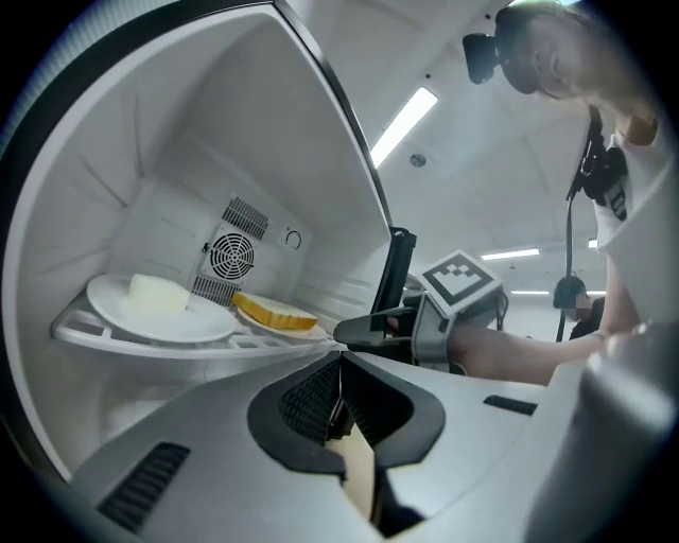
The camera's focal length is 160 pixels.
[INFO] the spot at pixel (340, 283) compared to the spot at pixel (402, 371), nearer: the spot at pixel (402, 371)
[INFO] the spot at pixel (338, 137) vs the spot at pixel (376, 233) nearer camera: the spot at pixel (338, 137)
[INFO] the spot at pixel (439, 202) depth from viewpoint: 2812 millimetres
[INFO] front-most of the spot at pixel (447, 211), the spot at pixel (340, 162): the spot at pixel (340, 162)
